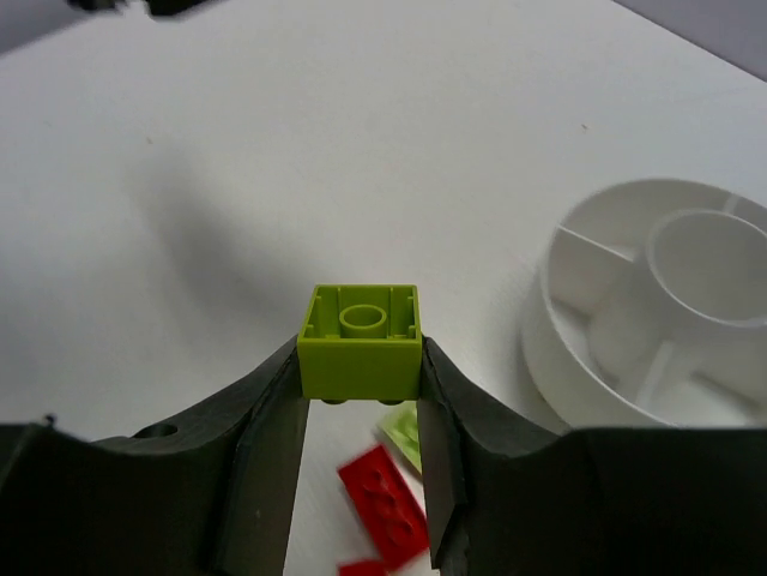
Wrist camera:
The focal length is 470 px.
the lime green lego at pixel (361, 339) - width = 3.2 cm
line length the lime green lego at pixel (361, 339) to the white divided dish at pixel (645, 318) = 17.0 cm
